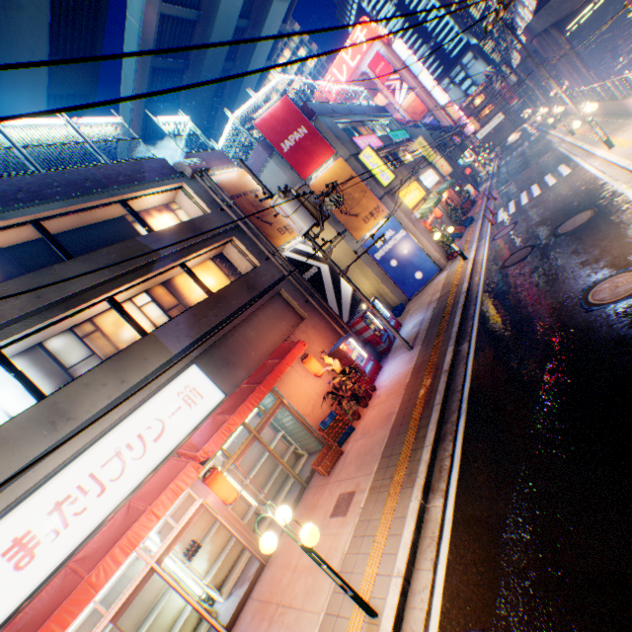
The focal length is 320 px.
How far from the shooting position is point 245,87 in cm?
3023

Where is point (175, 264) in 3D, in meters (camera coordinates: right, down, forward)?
(-4.94, -1.82, 11.09)

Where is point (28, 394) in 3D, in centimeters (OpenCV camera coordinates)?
(-715, 195, 784)

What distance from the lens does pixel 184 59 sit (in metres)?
24.9

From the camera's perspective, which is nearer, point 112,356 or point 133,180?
point 112,356

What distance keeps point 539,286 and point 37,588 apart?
46.1ft

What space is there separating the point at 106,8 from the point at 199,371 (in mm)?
24566

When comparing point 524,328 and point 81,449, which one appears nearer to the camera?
point 81,449

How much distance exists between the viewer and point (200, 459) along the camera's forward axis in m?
7.67

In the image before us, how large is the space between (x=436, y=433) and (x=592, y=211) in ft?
32.9

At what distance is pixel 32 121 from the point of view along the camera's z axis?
10.5 meters

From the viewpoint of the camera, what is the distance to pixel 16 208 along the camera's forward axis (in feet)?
28.9

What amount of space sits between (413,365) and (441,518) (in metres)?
6.04

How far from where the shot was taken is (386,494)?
23.1 ft

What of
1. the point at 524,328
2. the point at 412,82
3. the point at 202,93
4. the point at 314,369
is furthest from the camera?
the point at 412,82

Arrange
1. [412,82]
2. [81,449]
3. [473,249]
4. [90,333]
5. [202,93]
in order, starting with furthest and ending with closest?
[412,82], [202,93], [473,249], [90,333], [81,449]

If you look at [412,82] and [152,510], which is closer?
[152,510]

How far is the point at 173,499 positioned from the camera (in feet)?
22.5

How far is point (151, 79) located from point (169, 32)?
3.60 meters

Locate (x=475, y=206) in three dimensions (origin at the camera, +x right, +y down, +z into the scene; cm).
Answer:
(1445, -988, 2862)

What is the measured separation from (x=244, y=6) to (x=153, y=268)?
2709 centimetres

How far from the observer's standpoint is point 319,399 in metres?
11.8

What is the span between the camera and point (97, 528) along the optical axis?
6816 mm
